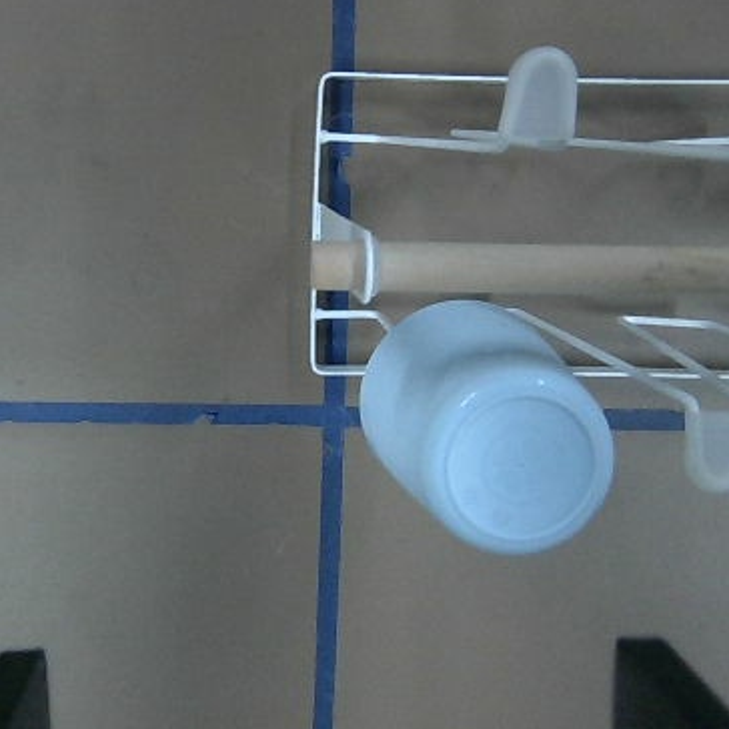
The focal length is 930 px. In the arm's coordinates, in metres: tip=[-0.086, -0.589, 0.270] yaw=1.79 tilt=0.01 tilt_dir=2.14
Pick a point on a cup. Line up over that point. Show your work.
Cup: pixel (477, 417)
Going straight down, the gripper lands at: (282, 396)
Offset right in the picture ~ 0.053 m
Offset up in the picture ~ 0.020 m (measured parallel to the ground, though from here the point appears below the landing spot)
Picture right, in the arm's axes = (cos(yaw), sin(yaw)) = (cos(1.79), sin(1.79)) = (-0.217, 0.976)
Picture up, in the arm's axes = (-sin(yaw), cos(yaw)) = (-0.976, -0.217)
Move = offset right * picture right + offset up * picture up = 0.053 * (-0.217, 0.976) + 0.020 * (-0.976, -0.217) = (-0.031, 0.047) m
Goal = tip + move = (-0.086, -0.589) + (-0.031, 0.047) = (-0.117, -0.542) m
Distance to move = sqrt((-0.031)**2 + 0.047**2) = 0.056 m
Lined up to begin with (within 0.02 m)? 0.056 >= 0.02, so no
